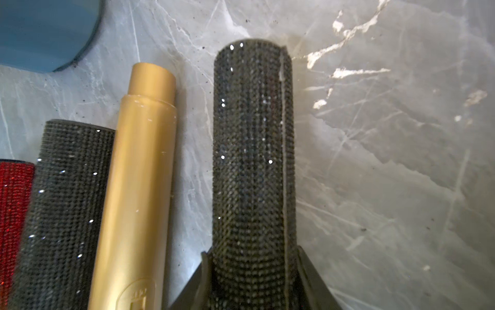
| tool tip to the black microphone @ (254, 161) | 5.3 cm. |
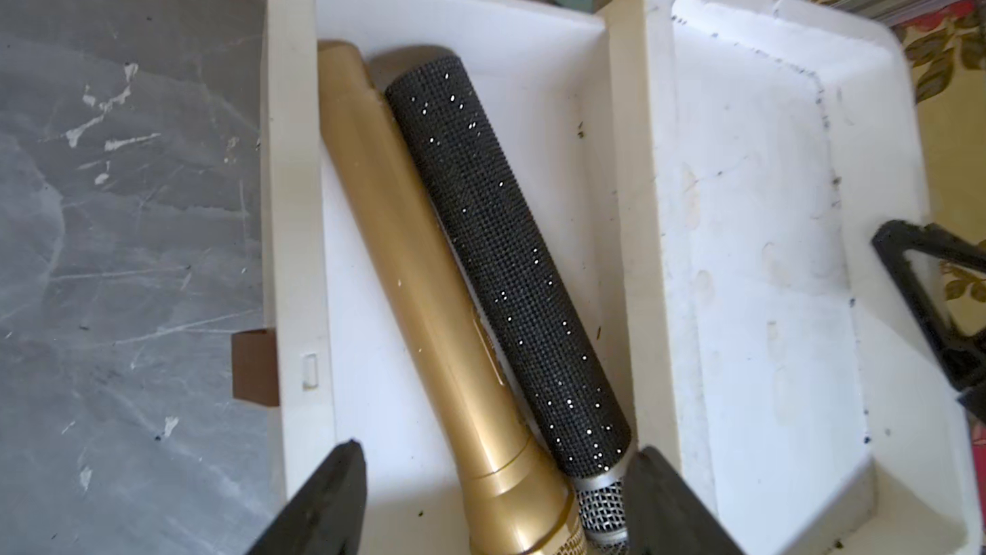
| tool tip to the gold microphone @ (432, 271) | 9.5 cm. |
